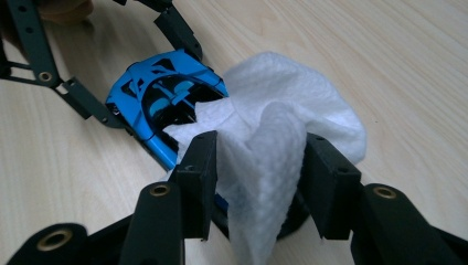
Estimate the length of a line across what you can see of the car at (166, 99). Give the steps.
Physical size ≈ 6.5 cm
Opposite edges: (134, 136), (199, 62)
Size in pixels = √((199 - 134)² + (136 - 62)²) = 98 px
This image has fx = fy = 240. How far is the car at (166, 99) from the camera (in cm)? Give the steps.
Depth = focal length · physical size / size in pixels = 240 · 6.5 / 98 = 15.9 cm
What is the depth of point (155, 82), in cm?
15.4
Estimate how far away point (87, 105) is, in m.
0.138
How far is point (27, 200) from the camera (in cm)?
14.5
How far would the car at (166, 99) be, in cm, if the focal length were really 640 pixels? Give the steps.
Depth = focal length · physical size / size in pixels = 640 · 6.5 / 98 = 42.4 cm
